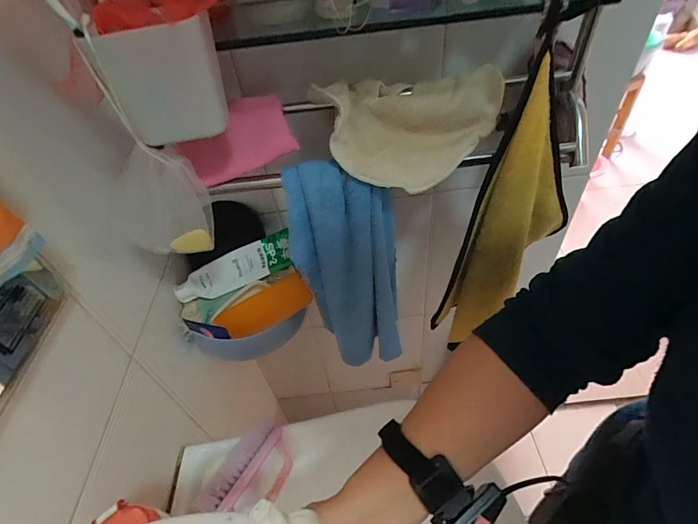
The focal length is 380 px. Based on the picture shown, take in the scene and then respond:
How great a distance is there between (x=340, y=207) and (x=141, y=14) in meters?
0.235

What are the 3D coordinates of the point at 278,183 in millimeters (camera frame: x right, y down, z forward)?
(-77, -86, 418)

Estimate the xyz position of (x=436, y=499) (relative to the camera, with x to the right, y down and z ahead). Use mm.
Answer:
(68, 184, 298)

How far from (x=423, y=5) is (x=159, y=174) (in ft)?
0.909

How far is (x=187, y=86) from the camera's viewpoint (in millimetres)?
308

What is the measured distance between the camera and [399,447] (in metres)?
0.321

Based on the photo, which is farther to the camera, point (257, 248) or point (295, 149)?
point (257, 248)

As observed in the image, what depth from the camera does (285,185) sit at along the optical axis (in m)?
0.416

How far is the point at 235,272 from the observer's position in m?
0.577

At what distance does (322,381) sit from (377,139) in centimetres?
80.4

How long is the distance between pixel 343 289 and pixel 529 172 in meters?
0.264

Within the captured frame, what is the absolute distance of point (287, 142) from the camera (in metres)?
0.408

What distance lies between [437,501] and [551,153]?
0.355 meters

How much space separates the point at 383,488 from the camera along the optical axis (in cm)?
30.8

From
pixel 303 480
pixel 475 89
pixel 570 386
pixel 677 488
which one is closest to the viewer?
pixel 677 488

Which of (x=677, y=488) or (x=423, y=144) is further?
(x=423, y=144)

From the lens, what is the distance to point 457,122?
41.6cm

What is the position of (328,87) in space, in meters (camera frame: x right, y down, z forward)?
(-0.023, -0.192, 0.422)

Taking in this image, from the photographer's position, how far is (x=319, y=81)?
16.91 inches

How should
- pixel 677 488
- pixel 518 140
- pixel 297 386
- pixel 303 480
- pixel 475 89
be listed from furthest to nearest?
1. pixel 297 386
2. pixel 303 480
3. pixel 475 89
4. pixel 518 140
5. pixel 677 488

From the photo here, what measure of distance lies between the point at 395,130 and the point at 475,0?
5.24 inches

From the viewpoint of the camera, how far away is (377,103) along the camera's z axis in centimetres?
40.7

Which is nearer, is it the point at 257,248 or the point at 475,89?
the point at 475,89
